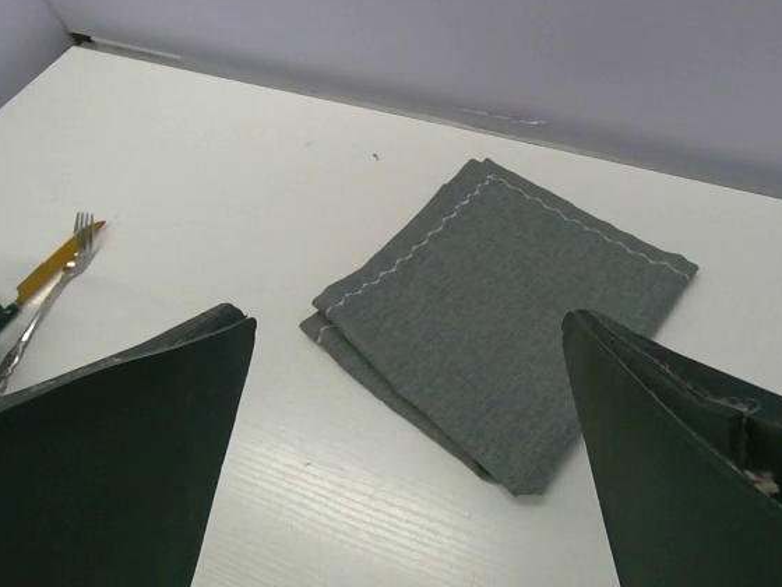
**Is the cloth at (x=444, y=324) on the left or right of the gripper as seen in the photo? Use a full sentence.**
In the photo, the cloth at (x=444, y=324) is found to the right of the gripper.

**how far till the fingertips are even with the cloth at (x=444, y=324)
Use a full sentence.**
In the gripper's forward direction, the gap from the tips to the cloth at (x=444, y=324) measures 18.3 centimetres.

